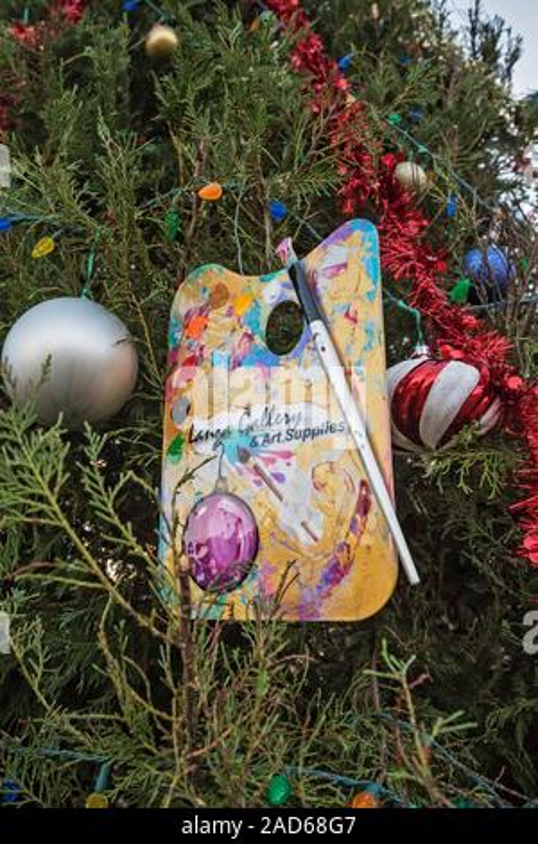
Query: is the camera less than 0.88 m away from the red and white striped ornament at pixel 438,401
Answer yes or no.
Result: no
Query: For this image, determine the depth of the pink glitter ornament at pixel 221,541. I need it in meters.
Result: 1.20
Query: The spot at 22,263 further away than the white paintbrush? Answer yes or no.
Result: yes
Query: What is the distance between the spot at 510,672 and the pink glitter ornament at pixel 221,541, measured point to point? I need it in meters.
Result: 0.46
Query: Work out how far the artist's paint palette is from the camera's viewpoint. I need it in meters.
Result: 1.24
Query: Which one is more distant from the lens: the spot at 510,672 or the spot at 357,349?
Result: spot at 510,672
Query: How far from the camera would you say the spot at 207,564 is? I need it in meters.
Result: 1.21
